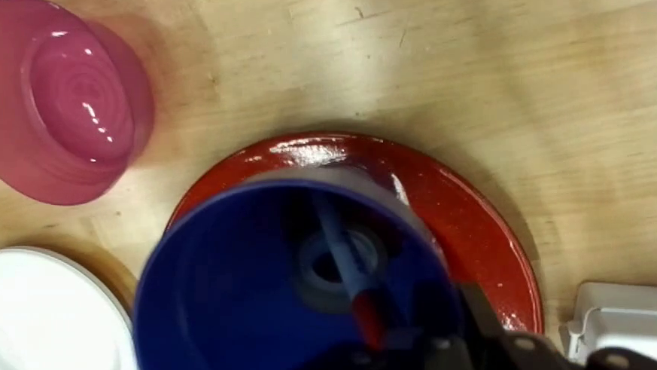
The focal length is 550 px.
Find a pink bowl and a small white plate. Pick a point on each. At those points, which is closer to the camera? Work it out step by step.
Pink bowl: pixel (49, 81), depth ≈ 35.5 cm
Small white plate: pixel (42, 320), depth ≈ 42.8 cm
Depths: 35.5 < 42.8
Closer: pink bowl
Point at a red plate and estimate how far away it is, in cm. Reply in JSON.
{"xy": [484, 252], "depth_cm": 32.0}
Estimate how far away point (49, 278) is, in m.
0.407
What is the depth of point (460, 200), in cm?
30.9
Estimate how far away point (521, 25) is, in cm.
28.9
